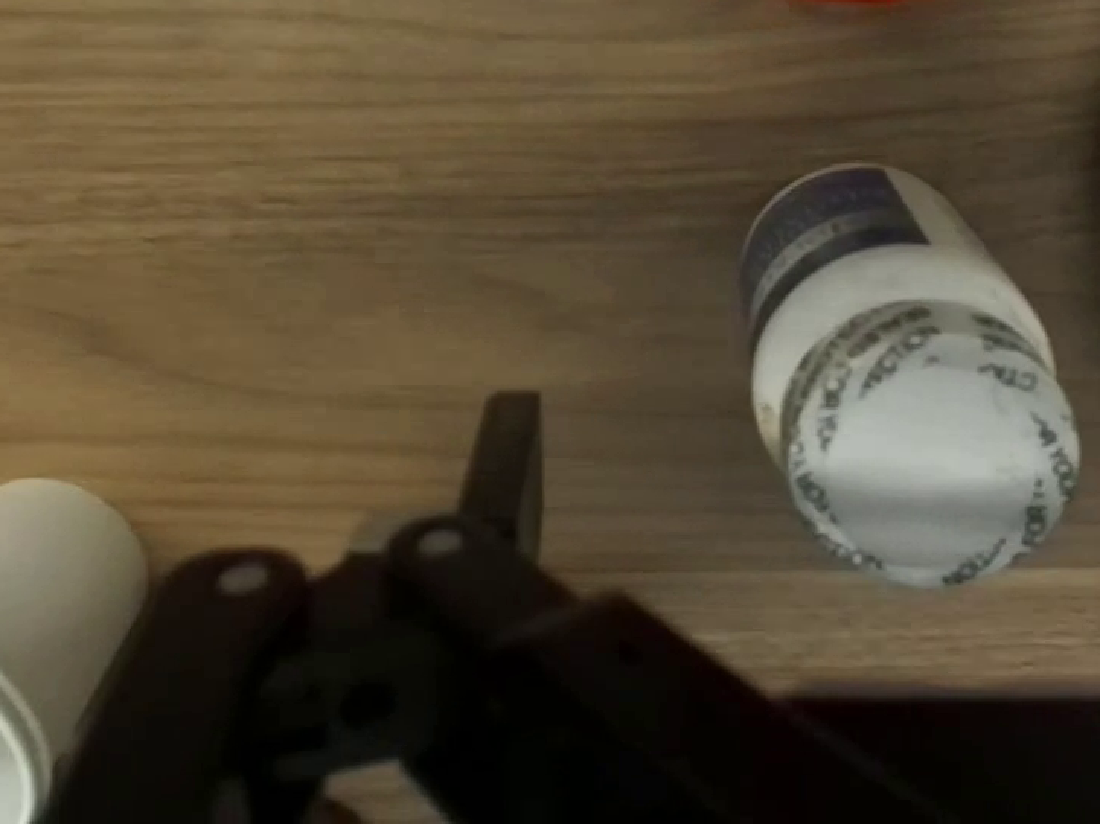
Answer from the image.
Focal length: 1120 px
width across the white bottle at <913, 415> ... 44 mm
